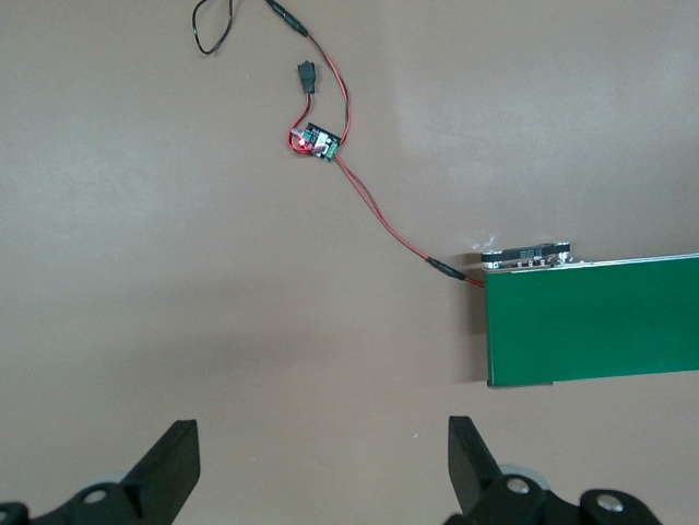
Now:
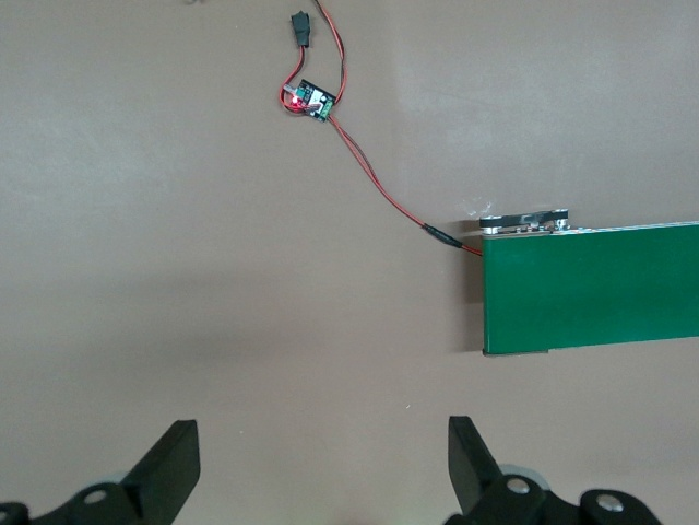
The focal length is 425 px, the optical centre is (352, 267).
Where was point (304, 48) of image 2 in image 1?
[310, 94]
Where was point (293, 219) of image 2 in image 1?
[301, 254]
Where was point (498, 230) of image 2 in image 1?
[499, 264]
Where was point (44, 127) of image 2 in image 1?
[72, 172]
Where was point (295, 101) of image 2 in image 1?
[302, 143]
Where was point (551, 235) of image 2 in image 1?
[551, 269]
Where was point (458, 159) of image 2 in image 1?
[460, 194]
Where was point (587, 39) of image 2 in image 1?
[584, 77]
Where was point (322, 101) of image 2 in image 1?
[328, 143]
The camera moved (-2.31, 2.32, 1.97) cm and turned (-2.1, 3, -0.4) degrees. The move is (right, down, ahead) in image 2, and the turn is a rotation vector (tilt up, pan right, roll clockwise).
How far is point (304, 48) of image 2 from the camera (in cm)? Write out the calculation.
Match in image 1: (310, 94)
Lens distortion: small
With the camera's turn undone = (310, 94) rotated by (2.1, -3, 0.4) degrees = (288, 74)
Parallax in y = 74 - 48 = 26 px
Pixels from centre = 74 - 267 = -193 px
Depth = (focal length · move down - pixels from centre · move ahead) / parallax = (425 · 2.32 - (-193) · 1.97) / 26 = (986 - (-380.21)) / 26 = 1366.21 / 26 = 52.5 cm
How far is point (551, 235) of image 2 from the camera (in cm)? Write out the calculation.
Match in image 1: (551, 269)
Lens distortion: small
With the camera's turn undone = (551, 269) rotated by (2.1, -3, 0.4) degrees = (525, 255)
Parallax in x = 525 - 551 = -26 px
Pixels from centre = 525 - 352 = 173 px
Depth = (focal length · move right - pixels from centre · move ahead) / parallax = (425 · (-2.31) - 173 · 1.97) / (-26) = (-981.75 - 340.81) / (-26) = -1322.56 / (-26) = 50.9 cm
